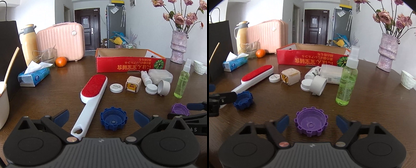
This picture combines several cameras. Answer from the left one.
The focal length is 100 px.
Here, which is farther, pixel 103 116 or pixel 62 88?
pixel 62 88

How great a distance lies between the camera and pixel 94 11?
3.735 metres

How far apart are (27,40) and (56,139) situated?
0.705m

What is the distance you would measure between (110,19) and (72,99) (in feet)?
9.990

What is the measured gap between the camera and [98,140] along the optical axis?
58 millimetres

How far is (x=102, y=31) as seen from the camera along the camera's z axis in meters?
4.223

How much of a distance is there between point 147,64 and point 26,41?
72.5 cm

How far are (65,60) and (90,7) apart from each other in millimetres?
4531

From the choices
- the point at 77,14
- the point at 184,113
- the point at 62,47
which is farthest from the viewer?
the point at 77,14

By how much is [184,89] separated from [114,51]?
452 millimetres

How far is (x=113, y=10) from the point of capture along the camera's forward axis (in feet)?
7.931

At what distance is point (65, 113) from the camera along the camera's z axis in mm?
121

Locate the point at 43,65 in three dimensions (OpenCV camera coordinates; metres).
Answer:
(-0.264, -0.084, 0.391)

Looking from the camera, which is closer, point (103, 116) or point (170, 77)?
point (103, 116)

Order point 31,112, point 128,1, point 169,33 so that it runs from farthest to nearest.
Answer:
1. point 128,1
2. point 169,33
3. point 31,112

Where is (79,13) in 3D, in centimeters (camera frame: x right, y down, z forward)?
(-109.1, -324.8, 372.7)

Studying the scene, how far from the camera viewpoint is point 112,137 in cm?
16.9

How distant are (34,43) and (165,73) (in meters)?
0.736

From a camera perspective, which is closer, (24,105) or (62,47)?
(24,105)

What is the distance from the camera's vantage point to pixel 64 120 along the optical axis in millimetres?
116

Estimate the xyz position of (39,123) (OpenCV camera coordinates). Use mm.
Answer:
(-61, 38, 76)

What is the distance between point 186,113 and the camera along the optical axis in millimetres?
175

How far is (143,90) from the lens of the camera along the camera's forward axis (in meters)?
0.302
